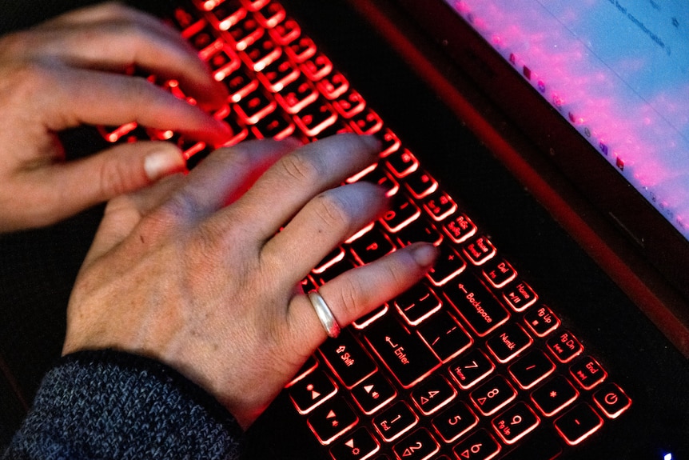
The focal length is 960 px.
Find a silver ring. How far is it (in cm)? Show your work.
Pixel: (324, 314)
Endpoints: (312, 290), (336, 336)
Apparent size = √((336 − 312)² + (336 − 290)²) = 52 px
Real size ≈ 2.0 cm
Distance from the camera = focal length × real size / apparent size = 960 × 2.0 / 52 = 36.9 cm
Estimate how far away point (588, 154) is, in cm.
37.1
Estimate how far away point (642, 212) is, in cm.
36.2
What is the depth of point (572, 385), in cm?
36.6
